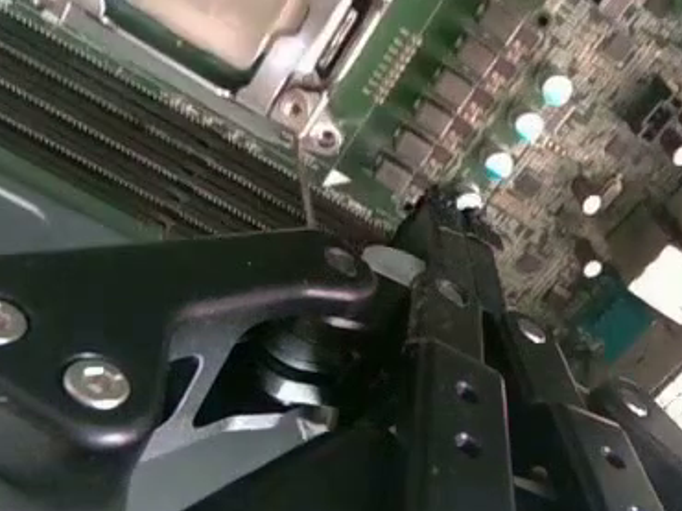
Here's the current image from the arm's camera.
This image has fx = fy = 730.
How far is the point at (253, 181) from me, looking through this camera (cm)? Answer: 22.3 centimeters
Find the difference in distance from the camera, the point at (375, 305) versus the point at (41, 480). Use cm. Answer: 4.6 centimeters
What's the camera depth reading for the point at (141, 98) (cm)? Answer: 21.3 centimeters
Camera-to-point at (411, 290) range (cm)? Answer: 12.0 centimeters
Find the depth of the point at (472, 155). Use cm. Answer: 21.4 centimeters
